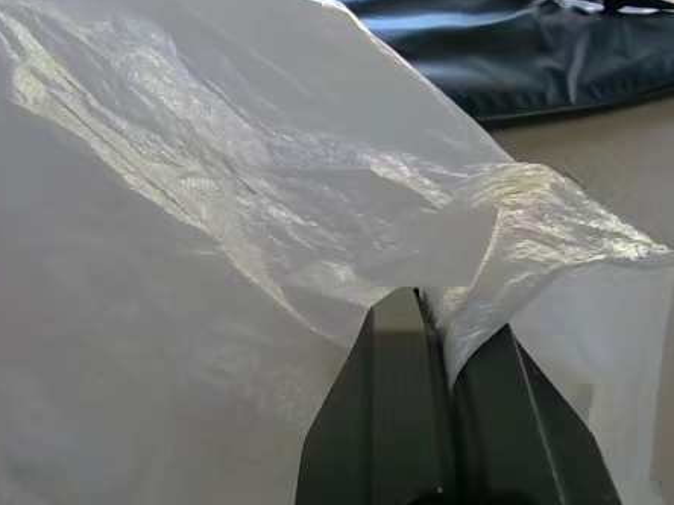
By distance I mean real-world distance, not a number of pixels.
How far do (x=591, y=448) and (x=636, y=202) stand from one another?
1.324 feet

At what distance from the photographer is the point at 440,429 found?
6.3 centimetres

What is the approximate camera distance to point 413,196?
5.00 inches

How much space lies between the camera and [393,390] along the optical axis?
6.6cm

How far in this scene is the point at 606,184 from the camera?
1.388 feet

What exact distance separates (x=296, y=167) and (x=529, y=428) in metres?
0.09

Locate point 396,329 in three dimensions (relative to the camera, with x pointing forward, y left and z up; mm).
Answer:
(75, -7, -10)

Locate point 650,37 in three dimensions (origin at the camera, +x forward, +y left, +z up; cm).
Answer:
(52.1, -27.7, 19.1)

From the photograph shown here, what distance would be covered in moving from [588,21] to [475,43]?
5.35 inches

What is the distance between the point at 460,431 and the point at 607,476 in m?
0.02

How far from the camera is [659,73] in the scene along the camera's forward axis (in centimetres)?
49.2

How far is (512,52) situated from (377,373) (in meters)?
0.44

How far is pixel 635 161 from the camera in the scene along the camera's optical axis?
17.68 inches

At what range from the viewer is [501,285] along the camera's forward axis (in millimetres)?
81

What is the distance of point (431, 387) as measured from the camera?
0.07 m

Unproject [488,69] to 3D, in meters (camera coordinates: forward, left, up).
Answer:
(0.436, -0.110, 0.133)

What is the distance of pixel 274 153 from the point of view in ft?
0.46
